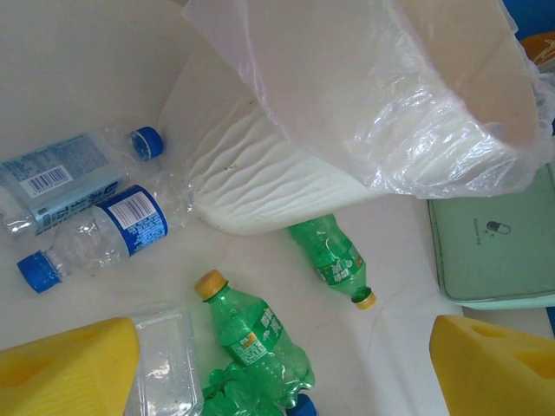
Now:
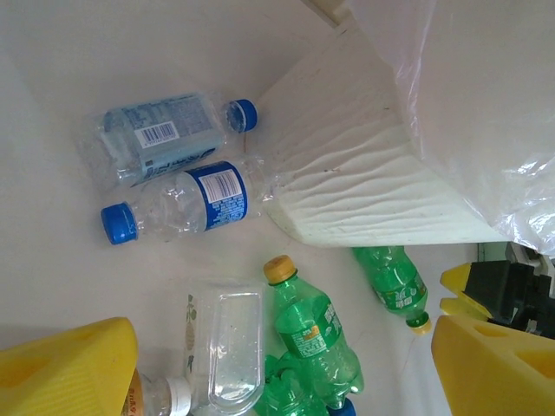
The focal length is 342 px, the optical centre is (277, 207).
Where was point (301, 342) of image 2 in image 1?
[241, 351]
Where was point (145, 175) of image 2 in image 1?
[43, 223]
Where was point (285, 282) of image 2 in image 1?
[217, 295]
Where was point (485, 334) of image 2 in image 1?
on the gripper
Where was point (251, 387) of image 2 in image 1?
[189, 407]
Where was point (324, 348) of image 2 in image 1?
[265, 352]
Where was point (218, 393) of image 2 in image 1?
out of view
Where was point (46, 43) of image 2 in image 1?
out of view
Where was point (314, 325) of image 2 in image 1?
[249, 332]
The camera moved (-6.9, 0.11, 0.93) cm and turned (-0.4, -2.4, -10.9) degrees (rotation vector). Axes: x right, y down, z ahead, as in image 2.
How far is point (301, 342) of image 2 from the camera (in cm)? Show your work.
Same point in image 1: (241, 351)
Lens distortion: small
Without the rotation = (241, 351) rotated by (0.4, 2.4, 10.9) degrees = (229, 340)
Disparity in x = 229 − 301 = -72 px
Pixels from centre = 229 − 277 = -48 px
Depth = (focal length × move right − pixels from centre × move ahead) / disparity = (342 × (-6.9) − (-48) × 0.93) / (-72) = (-2359.8 − (-44.64)) / (-72) = -2315.16 / (-72) = 32.2 cm
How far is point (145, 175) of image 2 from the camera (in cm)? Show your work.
Same point in image 1: (43, 223)
Lens distortion: small
Without the rotation = (43, 223) rotated by (0.4, 2.4, 10.9) degrees = (65, 178)
Disparity in x = 65 − 145 = -80 px
Pixels from centre = 65 − 277 = -212 px
Depth = (focal length × move right − pixels from centre × move ahead) / disparity = (342 × (-6.9) − (-212) × 0.93) / (-80) = (-2359.8 − (-197.16)) / (-80) = -2162.64 / (-80) = 27.0 cm
